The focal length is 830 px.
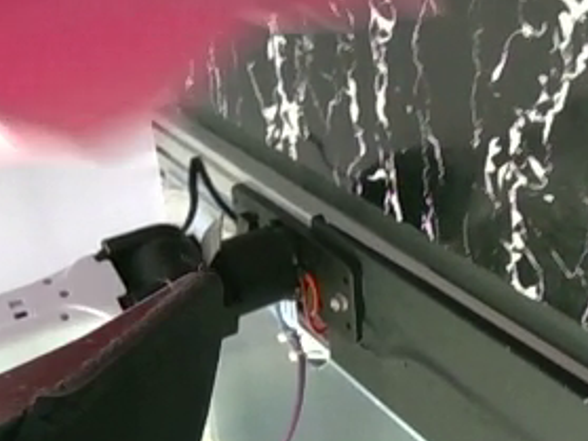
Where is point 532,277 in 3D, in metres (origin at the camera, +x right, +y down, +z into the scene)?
(0.131, 0.032, 0.442)

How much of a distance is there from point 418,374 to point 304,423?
243 mm

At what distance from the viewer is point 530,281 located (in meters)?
0.445

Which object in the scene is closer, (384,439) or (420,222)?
(420,222)

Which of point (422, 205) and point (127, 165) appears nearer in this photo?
point (422, 205)

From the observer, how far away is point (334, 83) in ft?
1.872

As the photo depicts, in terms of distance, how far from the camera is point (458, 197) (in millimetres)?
481

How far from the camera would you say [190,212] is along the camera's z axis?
0.817 meters

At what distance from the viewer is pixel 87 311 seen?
0.612m

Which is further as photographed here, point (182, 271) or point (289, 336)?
point (289, 336)

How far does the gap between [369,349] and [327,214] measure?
10.7 centimetres

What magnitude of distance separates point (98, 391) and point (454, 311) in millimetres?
439

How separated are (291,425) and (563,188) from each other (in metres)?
0.419

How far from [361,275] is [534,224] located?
7.95 inches

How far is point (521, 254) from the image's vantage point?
0.444 m

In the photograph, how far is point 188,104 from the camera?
2.721 ft

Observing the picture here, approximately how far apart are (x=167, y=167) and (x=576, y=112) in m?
0.620

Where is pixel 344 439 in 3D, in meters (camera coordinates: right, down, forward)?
(0.045, 0.188, 0.725)

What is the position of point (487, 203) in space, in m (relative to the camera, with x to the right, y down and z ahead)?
(0.110, -0.009, 0.458)

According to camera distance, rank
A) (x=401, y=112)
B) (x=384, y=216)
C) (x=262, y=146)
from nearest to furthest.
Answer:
(x=401, y=112) < (x=384, y=216) < (x=262, y=146)

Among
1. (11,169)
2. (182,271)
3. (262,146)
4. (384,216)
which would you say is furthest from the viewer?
(11,169)

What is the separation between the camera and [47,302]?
0.615 meters

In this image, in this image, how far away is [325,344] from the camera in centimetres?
69.8
